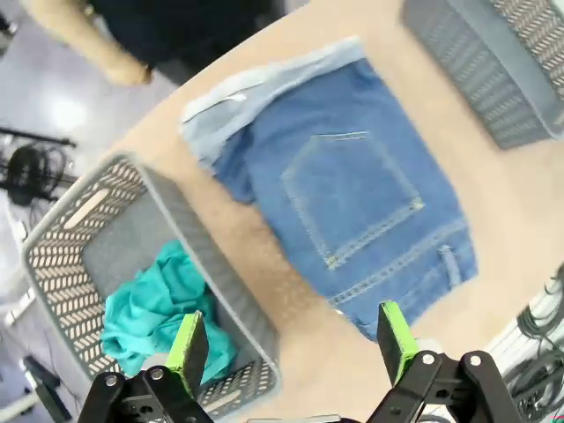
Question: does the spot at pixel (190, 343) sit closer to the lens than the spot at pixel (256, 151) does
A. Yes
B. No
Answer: A

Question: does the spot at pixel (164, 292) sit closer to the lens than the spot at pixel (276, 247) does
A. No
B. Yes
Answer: B

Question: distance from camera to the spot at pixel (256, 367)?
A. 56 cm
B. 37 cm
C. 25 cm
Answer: B

